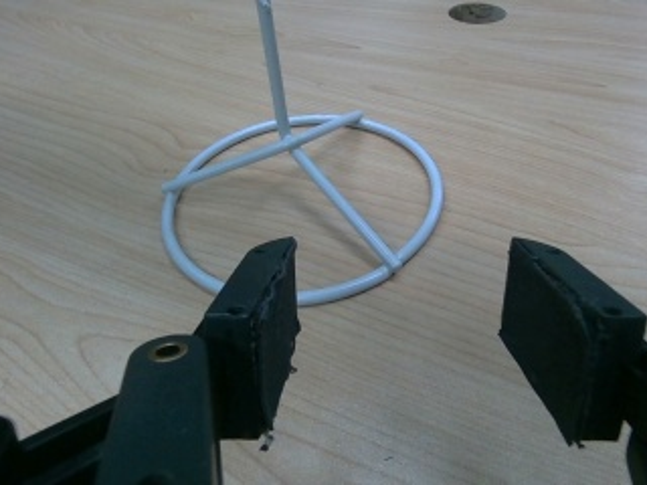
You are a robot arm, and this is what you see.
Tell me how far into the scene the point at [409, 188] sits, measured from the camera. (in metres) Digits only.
0.214
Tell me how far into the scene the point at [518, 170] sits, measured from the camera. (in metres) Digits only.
0.215
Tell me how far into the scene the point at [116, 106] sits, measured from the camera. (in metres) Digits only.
0.303
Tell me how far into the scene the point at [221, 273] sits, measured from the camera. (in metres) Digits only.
0.189
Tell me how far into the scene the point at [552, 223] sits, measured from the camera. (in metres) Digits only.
0.188
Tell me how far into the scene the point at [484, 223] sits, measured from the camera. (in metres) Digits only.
0.192
